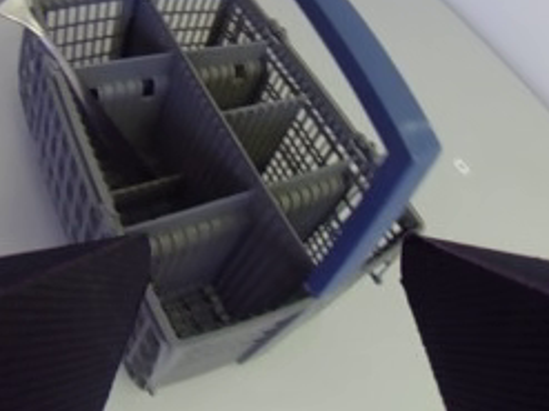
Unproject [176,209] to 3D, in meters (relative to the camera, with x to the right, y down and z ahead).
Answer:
(-0.060, 0.004, 0.310)

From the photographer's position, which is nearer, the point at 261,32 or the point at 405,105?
the point at 405,105

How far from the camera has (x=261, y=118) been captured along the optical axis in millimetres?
289

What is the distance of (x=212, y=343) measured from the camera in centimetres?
20.2

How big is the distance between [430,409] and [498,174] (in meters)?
0.289

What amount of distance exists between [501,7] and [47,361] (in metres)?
0.764

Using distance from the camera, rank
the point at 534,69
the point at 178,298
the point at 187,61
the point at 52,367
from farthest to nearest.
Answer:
the point at 534,69 > the point at 178,298 > the point at 187,61 > the point at 52,367

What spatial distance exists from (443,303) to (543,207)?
0.503 meters

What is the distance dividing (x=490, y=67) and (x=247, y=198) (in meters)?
0.543

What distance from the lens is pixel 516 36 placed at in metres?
0.657

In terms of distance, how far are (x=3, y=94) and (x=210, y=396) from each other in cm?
27.0

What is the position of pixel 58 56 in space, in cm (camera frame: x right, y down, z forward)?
(-11.3, -7.4, 23.7)

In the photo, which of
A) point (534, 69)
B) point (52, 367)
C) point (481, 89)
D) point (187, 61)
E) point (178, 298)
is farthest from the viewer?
point (534, 69)

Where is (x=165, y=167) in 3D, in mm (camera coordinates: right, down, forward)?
(-69, -23, 317)

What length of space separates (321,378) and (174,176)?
6.38 inches

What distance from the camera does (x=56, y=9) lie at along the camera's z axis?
26.8cm

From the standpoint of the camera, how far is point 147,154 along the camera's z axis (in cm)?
32.2

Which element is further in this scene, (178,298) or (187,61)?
(178,298)

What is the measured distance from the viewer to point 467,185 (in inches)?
19.10

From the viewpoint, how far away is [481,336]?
7.2 centimetres

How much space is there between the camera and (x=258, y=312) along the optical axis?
0.872 ft

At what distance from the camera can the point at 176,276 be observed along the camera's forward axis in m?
0.267

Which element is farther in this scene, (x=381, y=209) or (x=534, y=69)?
(x=534, y=69)
